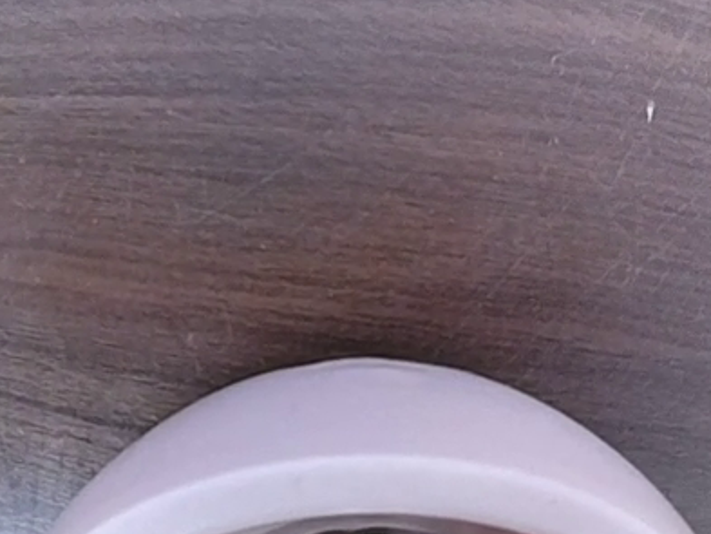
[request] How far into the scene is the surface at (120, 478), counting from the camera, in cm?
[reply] Looks like 8.7 cm.
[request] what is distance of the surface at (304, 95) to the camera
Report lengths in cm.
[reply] Approximately 14.0 cm.
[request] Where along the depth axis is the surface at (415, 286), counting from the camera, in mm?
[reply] I'd say 132 mm.
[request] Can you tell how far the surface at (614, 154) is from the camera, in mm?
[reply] Maybe 138 mm.
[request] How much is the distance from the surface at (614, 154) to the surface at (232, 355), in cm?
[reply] Roughly 10.0 cm.
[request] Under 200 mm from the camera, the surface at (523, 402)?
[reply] yes
